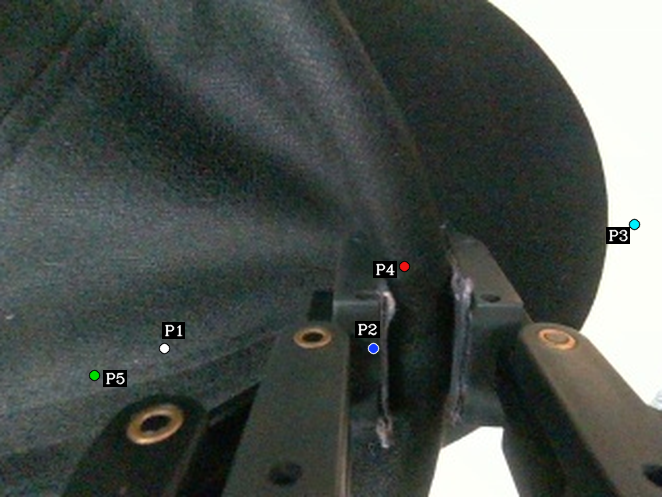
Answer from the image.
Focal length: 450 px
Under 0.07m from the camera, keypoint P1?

No.

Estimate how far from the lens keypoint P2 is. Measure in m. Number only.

0.082

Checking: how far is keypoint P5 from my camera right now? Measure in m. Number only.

0.167

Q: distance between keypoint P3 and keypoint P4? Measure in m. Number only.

0.210

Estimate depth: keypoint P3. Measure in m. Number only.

0.234

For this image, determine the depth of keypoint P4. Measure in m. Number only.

0.089

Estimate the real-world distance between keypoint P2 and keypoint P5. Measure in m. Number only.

0.129

